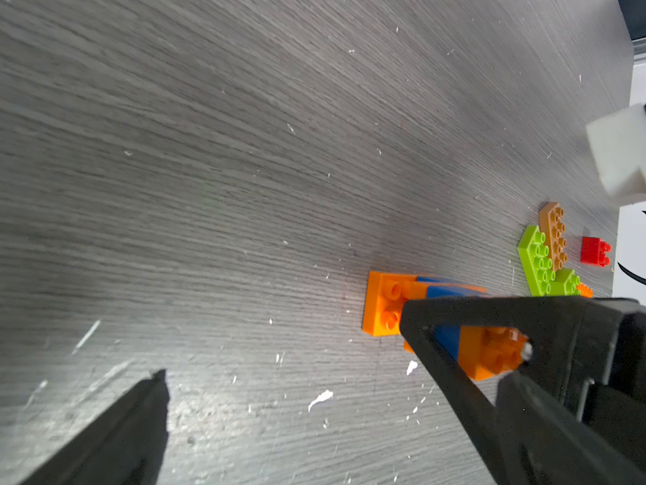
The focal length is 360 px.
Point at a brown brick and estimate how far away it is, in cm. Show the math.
Pixel: (553, 230)
Edges: (550, 201), (555, 270)
Size in the image = sqrt((555 - 550)^2 + (270 - 201)^2) = 69 px
Actual size ≈ 6.9 cm
Depth = focal length * actual size / size in the image = 360 * 6.9 / 69 = 36.0 cm
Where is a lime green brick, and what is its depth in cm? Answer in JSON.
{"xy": [544, 265], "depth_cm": 35.0}
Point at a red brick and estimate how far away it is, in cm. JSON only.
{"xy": [594, 250], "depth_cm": 46.6}
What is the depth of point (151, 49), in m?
0.128
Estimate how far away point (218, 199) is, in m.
0.146
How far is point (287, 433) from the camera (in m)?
0.171
